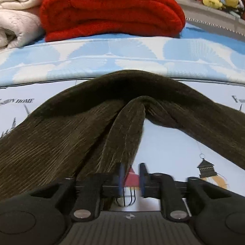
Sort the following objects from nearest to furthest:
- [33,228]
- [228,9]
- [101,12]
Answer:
1. [33,228]
2. [101,12]
3. [228,9]

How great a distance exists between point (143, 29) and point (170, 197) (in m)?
0.611

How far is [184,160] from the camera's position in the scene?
0.196 meters

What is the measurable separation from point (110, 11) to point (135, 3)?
90mm

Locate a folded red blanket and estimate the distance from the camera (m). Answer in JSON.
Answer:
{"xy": [113, 9], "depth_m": 0.478}

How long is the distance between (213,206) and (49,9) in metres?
0.633

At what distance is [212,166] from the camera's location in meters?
0.188

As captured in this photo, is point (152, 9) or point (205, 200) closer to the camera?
point (205, 200)

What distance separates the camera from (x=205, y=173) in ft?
0.599

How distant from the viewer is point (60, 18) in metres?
0.466

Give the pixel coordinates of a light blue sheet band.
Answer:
(157, 54)

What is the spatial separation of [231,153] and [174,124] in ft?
0.309

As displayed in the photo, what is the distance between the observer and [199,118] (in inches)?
8.51

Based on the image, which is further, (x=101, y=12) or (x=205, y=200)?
(x=101, y=12)

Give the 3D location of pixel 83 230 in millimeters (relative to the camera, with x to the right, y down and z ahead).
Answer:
(-15, 39, 51)

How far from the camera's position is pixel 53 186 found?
8.5 cm

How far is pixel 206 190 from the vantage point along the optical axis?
3.12 inches

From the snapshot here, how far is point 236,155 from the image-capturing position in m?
0.187

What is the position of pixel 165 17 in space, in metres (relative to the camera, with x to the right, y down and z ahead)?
(0.150, -0.386, 0.509)
